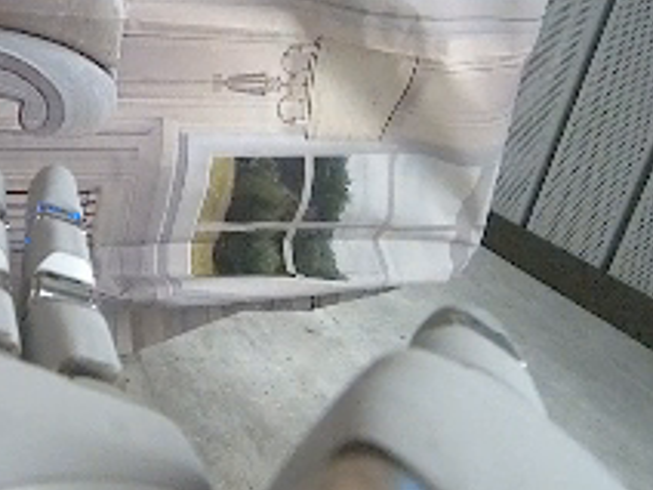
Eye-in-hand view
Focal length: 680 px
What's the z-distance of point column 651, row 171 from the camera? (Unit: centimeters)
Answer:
156.5
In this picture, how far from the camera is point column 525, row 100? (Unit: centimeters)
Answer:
176.9
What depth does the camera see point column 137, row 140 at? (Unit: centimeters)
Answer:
69.9
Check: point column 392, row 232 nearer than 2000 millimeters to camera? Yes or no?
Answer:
yes
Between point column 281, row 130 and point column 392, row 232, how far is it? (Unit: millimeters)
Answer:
222
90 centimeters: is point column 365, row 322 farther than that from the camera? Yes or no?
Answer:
yes
